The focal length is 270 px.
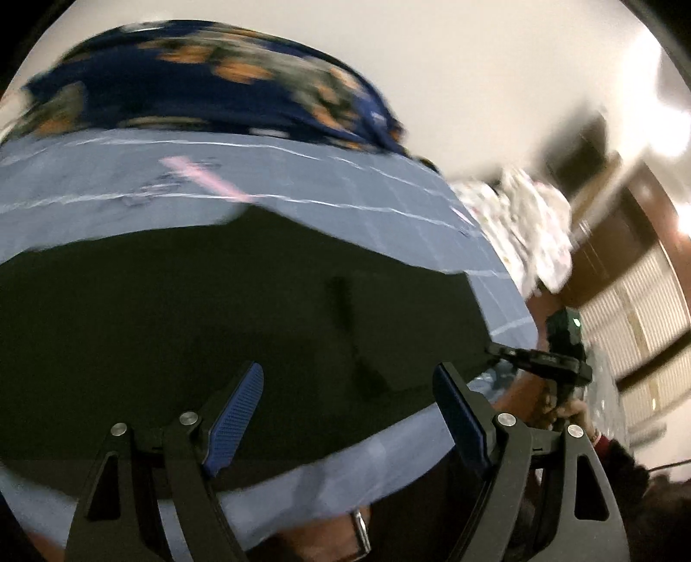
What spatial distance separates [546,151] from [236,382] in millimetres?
1596

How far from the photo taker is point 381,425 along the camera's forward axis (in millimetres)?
211

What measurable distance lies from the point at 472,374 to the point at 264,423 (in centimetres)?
26.1

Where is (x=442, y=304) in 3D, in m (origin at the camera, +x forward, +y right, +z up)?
(0.345, 0.129, -0.016)

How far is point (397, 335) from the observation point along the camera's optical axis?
27.4 cm

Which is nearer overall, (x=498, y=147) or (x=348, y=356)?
(x=348, y=356)

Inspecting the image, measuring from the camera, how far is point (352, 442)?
191mm

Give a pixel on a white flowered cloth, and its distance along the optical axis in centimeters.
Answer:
(527, 224), 90.4 centimeters

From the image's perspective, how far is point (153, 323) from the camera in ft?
0.505

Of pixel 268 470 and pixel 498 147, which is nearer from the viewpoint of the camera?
pixel 268 470

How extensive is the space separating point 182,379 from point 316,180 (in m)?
0.321

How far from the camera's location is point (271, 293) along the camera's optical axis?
0.222 metres

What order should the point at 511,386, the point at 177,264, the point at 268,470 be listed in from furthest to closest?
the point at 511,386 > the point at 177,264 > the point at 268,470

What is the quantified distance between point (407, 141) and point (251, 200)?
0.660 meters

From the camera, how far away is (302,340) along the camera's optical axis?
21.6 cm

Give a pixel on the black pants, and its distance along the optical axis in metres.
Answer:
(216, 311), 0.186 metres

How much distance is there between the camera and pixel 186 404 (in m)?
0.141

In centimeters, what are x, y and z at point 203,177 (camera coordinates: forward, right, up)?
(26.3, -17.0, 13.8)

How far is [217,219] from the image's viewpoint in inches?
9.67
